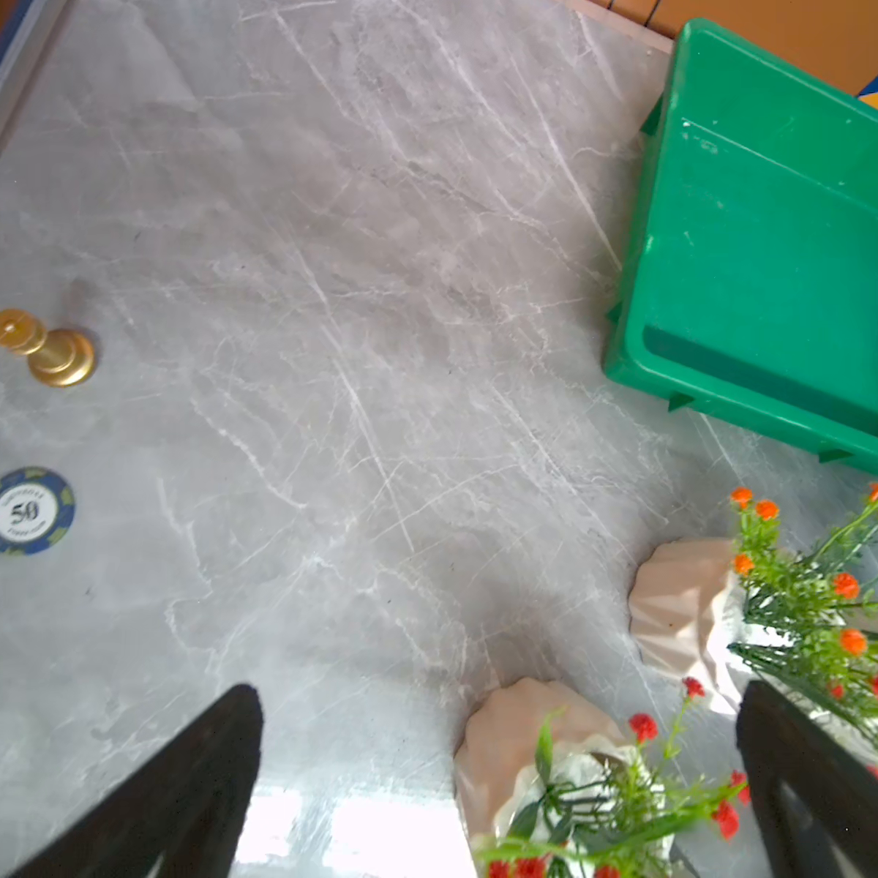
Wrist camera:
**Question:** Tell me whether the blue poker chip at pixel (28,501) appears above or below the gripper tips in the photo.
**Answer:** The blue poker chip at pixel (28,501) appears above the gripper tips in the photo.

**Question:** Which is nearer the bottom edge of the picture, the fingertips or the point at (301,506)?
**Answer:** The fingertips are closer to the bottom edge than the point at (301,506).

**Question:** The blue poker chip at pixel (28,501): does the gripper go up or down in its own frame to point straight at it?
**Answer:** The gripper should go down.

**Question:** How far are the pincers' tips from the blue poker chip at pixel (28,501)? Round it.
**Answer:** 28 cm away.

